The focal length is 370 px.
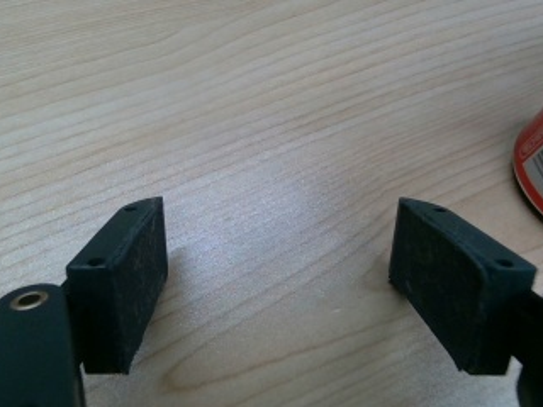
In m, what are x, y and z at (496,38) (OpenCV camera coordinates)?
(0.097, -0.072, 0.167)

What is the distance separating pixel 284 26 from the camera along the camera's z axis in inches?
6.46

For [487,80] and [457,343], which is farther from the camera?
[487,80]

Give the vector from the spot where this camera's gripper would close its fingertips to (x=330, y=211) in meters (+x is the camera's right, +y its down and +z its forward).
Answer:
(0.018, -0.005, 0.005)

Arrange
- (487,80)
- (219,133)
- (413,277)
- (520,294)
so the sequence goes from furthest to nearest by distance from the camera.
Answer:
(487,80)
(219,133)
(413,277)
(520,294)

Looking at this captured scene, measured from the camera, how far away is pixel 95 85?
0.140 m

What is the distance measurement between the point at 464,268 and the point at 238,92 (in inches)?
4.05

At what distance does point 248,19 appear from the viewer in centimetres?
16.5

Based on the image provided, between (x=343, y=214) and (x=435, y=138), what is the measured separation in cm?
4.8

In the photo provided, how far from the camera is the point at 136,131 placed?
130 millimetres

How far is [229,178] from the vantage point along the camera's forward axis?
0.123 meters

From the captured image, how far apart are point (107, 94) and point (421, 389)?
142 mm

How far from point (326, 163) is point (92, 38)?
116mm

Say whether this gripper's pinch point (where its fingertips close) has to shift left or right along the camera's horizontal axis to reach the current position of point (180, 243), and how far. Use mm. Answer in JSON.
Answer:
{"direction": "left", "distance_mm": 28}

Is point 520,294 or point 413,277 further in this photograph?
point 413,277

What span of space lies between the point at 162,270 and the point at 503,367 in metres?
0.075

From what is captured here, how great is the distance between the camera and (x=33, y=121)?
129mm

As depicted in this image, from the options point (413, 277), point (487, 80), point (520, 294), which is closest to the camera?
point (520, 294)

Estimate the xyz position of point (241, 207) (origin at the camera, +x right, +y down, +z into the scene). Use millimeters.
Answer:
(-10, 1, 118)

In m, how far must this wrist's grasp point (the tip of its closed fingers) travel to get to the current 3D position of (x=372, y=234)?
0.030

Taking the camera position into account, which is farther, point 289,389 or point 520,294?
point 289,389

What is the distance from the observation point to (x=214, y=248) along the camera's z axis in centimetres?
11.0

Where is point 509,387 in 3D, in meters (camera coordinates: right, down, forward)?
(0.059, 0.045, 0.095)

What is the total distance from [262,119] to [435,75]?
7.4cm

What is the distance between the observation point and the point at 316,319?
0.102 metres

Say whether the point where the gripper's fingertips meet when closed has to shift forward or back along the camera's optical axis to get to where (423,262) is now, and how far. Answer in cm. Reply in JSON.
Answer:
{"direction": "back", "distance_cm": 3.2}

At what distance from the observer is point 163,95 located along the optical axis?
0.139 metres
